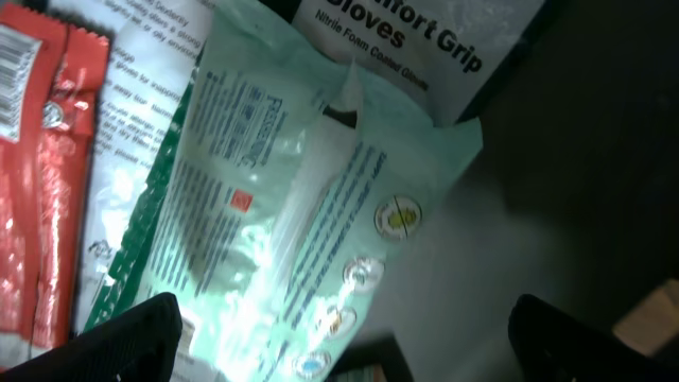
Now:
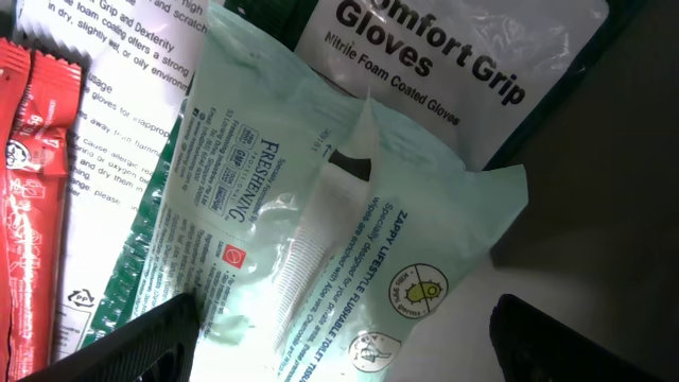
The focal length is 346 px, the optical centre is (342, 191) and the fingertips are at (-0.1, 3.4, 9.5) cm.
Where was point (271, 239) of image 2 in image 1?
[275, 182]
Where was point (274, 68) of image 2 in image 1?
[274, 38]
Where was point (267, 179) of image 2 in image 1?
[274, 129]
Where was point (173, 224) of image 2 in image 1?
[188, 175]
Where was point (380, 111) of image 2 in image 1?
[363, 74]
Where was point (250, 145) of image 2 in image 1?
[258, 101]
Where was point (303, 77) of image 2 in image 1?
[299, 46]
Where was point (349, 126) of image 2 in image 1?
[338, 86]
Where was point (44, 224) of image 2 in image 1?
[72, 177]
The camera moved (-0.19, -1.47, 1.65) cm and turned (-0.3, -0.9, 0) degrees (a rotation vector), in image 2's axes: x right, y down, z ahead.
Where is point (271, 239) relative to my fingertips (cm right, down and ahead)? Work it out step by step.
Match in image 1: (275, 182)
Lens distortion: small
Without the rotation = (275, 182) rotated by (0.3, 0.9, 0) degrees = (281, 180)
Parallax in y = 180 - 239 = -59 px
Pixels from centre = 180 - 191 = -11 px
Depth = (focal length · move down - pixels from centre · move ahead) / parallax = (346 · (-1.47) - (-11) · 1.65) / (-59) = (-508.62 - (-18.15)) / (-59) = -490.47 / (-59) = 8.3 cm
Right of the camera = (x - centre x) · depth / focal length = (271 - 342) · 8.3 / 346 = -1.7 cm
Down from the camera = (y - centre y) · depth / focal length = (239 - 191) · 8.3 / 346 = 1.2 cm
Offset = (right, down, depth) - fingertips = (-1.7, 1.2, 8.3) - (-0.1, 3.4, 9.5) = (-1.6, -2.2, -1.2) cm
If I closed now, would that point be between the fingertips? no
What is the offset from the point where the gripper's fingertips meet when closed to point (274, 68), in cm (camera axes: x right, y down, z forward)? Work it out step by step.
Match in image 1: (274, 38)
Lens distortion: small
Without the rotation = (274, 38) rotated by (0.3, 0.9, 0) degrees = (279, 36)
Parallax in y = 36 - 68 = -32 px
Pixels from centre = 36 - 191 = -155 px
Depth = (focal length · move down - pixels from centre · move ahead) / parallax = (346 · (-1.47) - (-155) · 1.65) / (-32) = (-508.62 - (-255.75)) / (-32) = -252.87 / (-32) = 7.9 cm
Right of the camera = (x - centre x) · depth / focal length = (274 - 342) · 7.9 / 346 = -1.6 cm
Down from the camera = (y - centre y) · depth / focal length = (68 - 191) · 7.9 / 346 = -2.8 cm
Offset = (right, down, depth) - fingertips = (-1.6, -2.8, 7.9) - (-0.1, 3.4, 9.5) = (-1.5, -6.2, -1.6) cm
If I closed now, would that point be between the fingertips? no
